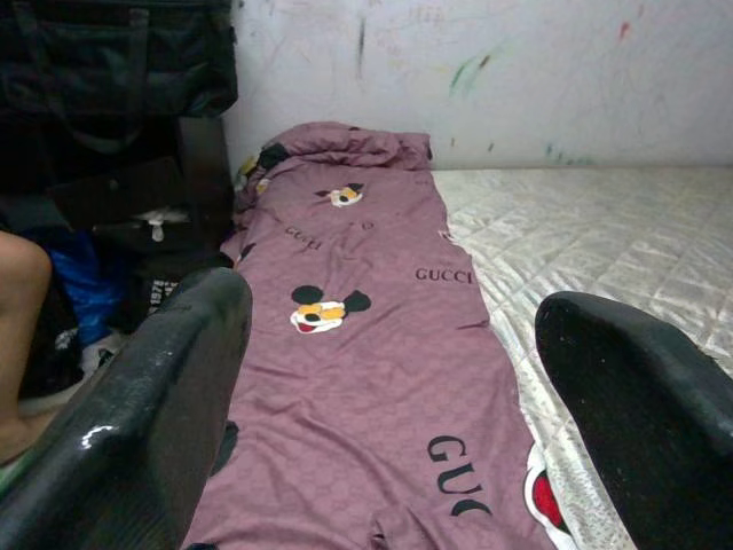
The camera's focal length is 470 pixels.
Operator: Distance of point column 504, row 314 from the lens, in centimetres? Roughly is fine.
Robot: Close to 77 cm.
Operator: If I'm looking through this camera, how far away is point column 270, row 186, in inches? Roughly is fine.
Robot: About 48 in.
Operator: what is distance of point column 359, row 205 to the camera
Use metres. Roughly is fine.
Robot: Estimated at 1.10 m.
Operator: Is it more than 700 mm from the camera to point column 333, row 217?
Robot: yep
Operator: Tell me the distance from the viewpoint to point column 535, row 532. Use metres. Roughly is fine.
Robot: Its depth is about 0.44 m.
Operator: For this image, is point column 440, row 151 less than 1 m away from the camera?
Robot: nope
